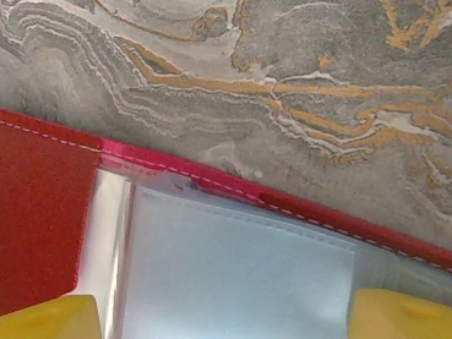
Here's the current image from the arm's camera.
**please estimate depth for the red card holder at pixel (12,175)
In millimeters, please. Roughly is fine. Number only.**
131

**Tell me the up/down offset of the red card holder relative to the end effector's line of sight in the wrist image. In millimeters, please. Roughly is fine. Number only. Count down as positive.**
-5

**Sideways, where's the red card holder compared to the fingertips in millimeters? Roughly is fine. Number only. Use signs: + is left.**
+59

